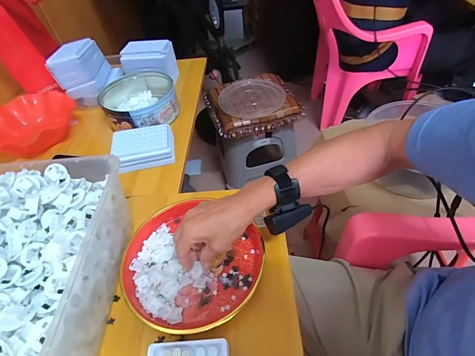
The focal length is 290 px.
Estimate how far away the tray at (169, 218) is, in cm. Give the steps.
Edge pixels: (121, 264), (264, 264)
Actual size ≈ 22.5 cm
Apparent size = 264 − 121 = 143 px
Depth = focal length × actual size / apparent size = 290 × 22.5 / 143 = 45.6 cm
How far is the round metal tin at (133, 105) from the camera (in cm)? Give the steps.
Edge pixels: (97, 101), (178, 101)
Actual size ≈ 21.2 cm
Apparent size = 178 − 97 = 81 px
Depth = focal length × actual size / apparent size = 290 × 21.2 / 81 = 75.9 cm
